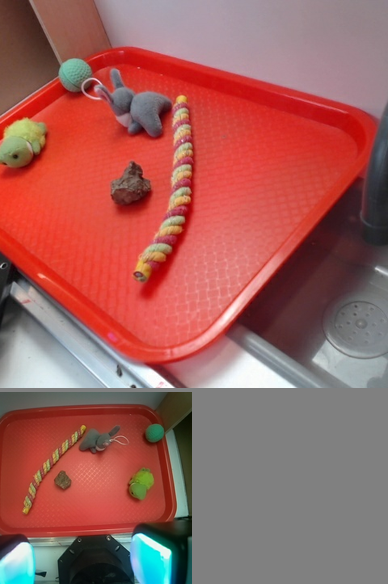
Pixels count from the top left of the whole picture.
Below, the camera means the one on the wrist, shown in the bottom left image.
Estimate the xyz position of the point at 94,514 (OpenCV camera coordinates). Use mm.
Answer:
(-2, 59, 289)

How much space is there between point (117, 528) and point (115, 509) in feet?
0.14

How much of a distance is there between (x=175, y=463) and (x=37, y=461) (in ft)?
1.10

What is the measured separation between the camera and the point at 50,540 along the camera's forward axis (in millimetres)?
275

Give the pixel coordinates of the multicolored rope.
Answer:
(47, 464)

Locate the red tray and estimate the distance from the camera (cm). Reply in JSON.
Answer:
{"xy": [94, 507], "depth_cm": 29.1}

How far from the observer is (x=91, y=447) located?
11.83 inches

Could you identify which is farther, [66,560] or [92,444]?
[92,444]

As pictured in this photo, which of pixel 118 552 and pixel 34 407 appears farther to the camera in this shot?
pixel 34 407

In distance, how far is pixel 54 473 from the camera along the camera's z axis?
0.29 meters

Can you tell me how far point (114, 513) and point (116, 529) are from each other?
0.04m

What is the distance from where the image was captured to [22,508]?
0.27 m

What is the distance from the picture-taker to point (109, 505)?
0.969 ft

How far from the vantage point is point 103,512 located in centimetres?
29.2

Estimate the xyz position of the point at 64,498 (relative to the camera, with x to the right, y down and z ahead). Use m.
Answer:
(-0.068, 0.023, 0.286)

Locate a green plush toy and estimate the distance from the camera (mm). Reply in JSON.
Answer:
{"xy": [140, 484], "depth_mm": 283}

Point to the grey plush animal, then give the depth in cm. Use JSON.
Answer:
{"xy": [97, 440], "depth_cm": 28.2}

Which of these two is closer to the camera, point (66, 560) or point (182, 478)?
point (66, 560)

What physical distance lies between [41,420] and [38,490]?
0.17m

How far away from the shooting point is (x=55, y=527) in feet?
0.91

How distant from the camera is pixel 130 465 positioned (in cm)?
31.5
